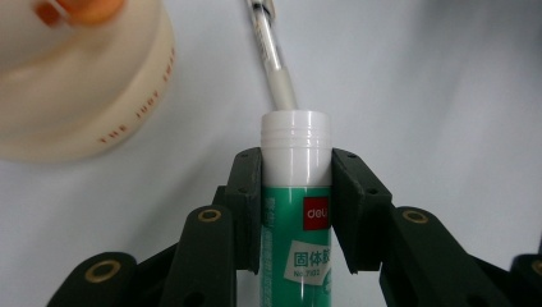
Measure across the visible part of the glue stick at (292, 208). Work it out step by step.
Actual size ≈ 1.9 cm
Edge pixels: (263, 208), (330, 208)
Apparent size = 330 - 263 = 67 px
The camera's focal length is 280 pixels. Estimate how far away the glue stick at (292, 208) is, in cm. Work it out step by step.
Distance from the camera = focal length × actual size / apparent size = 280 × 1.9 / 67 = 7.9 cm
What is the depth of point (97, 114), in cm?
10.3
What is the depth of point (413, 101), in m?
0.17
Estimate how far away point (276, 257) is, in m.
0.08
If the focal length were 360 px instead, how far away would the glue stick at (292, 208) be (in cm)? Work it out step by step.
Distance from the camera = focal length × actual size / apparent size = 360 × 1.9 / 67 = 10.2 cm
